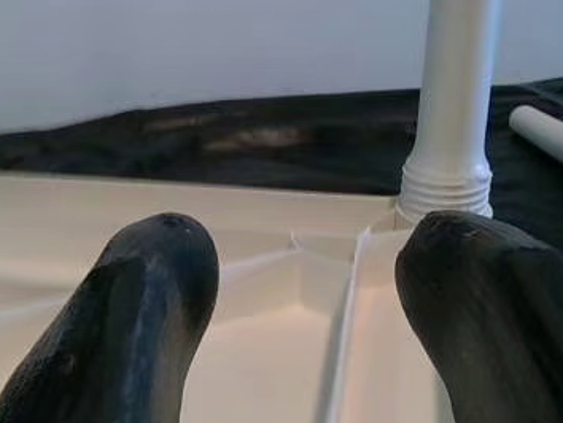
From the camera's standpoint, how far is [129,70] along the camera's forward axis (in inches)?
26.74

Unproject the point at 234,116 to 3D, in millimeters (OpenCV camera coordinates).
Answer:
(-46, -93, 632)

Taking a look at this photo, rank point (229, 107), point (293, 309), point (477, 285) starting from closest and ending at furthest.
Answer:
1. point (477, 285)
2. point (293, 309)
3. point (229, 107)

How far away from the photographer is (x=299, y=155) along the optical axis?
21.47 inches

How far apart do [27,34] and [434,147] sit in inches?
18.54

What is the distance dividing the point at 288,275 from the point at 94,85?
17.20 inches

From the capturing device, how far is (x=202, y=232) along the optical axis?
99 millimetres

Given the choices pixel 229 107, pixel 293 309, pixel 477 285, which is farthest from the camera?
pixel 229 107

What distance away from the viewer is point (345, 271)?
0.328 meters

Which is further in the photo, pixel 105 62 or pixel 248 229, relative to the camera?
pixel 105 62

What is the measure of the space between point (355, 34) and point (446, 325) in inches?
26.79

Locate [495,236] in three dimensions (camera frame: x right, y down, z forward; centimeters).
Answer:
(2.7, 0.3, 8.3)

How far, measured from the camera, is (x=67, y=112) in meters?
0.682

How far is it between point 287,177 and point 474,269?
41.1 centimetres

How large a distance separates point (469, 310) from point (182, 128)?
549 millimetres

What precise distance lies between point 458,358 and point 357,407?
0.168 metres

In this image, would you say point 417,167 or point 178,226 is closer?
point 178,226

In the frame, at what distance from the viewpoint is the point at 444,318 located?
0.087 m

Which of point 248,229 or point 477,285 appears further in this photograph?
point 248,229

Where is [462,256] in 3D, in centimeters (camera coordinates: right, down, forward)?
(2.4, 0.6, 8.5)

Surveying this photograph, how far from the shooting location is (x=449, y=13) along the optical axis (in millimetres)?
327

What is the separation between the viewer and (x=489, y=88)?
1.138ft

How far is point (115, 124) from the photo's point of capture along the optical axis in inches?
24.27
